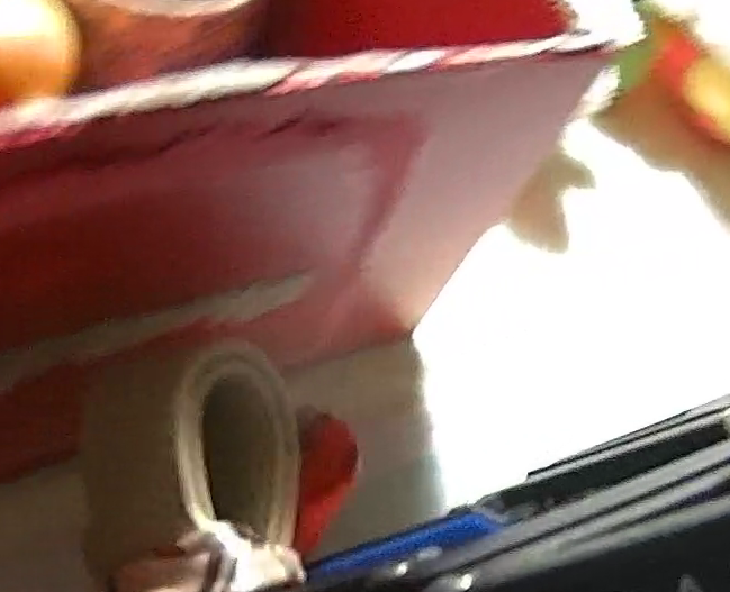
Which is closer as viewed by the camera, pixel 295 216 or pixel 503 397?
pixel 295 216

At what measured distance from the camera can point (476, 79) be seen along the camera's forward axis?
176 mm

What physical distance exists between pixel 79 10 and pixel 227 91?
15.4 centimetres

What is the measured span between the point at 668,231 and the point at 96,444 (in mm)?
306

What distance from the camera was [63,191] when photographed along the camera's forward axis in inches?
5.31

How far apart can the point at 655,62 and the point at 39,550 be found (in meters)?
0.380

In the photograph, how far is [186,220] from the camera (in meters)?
0.163

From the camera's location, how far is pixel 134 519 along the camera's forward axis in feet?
0.482

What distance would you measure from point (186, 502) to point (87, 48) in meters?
0.186

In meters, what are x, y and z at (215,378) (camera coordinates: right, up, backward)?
(-0.028, -0.015, -0.157)

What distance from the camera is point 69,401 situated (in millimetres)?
195

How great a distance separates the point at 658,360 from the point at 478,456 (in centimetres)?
10.3

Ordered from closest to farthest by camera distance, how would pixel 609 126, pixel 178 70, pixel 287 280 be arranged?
pixel 287 280 < pixel 178 70 < pixel 609 126

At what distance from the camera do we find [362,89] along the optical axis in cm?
15.9

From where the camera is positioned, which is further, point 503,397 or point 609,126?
point 609,126

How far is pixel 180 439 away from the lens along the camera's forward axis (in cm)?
14.6

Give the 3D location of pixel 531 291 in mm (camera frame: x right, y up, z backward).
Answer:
(65, 2, -324)

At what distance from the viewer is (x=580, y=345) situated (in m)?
0.316

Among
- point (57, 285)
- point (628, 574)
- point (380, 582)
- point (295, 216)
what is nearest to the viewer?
point (628, 574)

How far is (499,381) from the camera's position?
0.958 ft

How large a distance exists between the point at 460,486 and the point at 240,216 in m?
0.132

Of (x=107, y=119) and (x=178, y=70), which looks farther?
(x=178, y=70)

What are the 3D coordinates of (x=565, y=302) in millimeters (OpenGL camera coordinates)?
(79, -2, -327)
